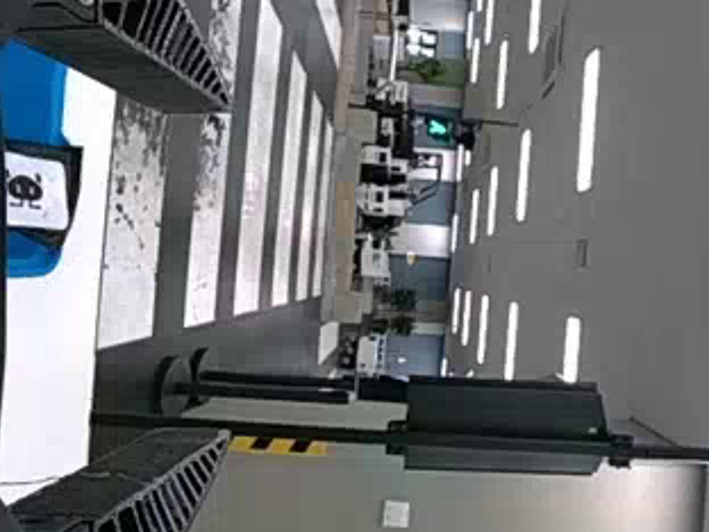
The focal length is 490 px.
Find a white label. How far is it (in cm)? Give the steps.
Pixel: (37, 210)
Endpoints: (36, 156), (39, 229)
Span in the image = √((39 - 36)² + (229 - 156)²) = 73 px
True span ≈ 5.6 cm
Distance = focal length × true span / span in the image = 490 × 5.6 / 73 = 37.6 cm
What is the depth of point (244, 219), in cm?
313.7
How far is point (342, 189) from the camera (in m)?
6.52
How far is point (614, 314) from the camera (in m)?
3.52
